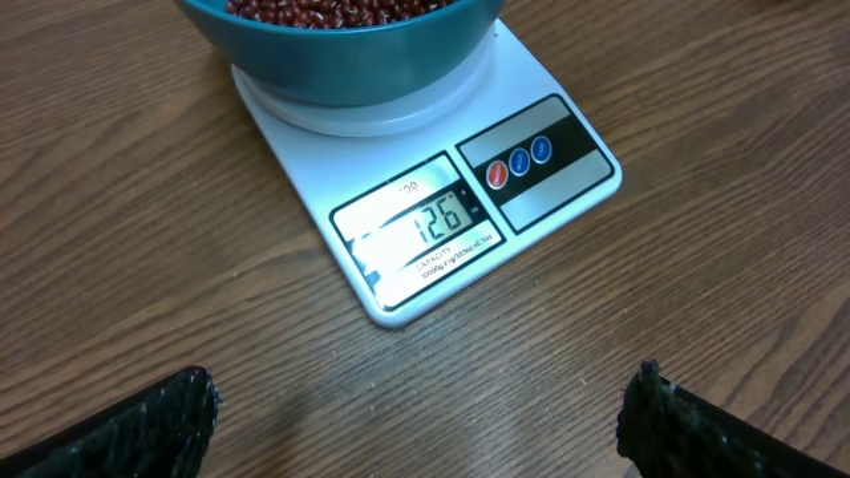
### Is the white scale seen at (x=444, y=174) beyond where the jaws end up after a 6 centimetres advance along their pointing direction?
yes

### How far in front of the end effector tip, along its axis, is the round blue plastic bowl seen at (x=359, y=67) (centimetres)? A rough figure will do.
10 centimetres

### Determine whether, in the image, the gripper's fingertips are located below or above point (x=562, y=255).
below

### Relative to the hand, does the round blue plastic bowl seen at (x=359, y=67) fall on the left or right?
left

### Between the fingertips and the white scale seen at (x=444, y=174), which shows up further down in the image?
the fingertips

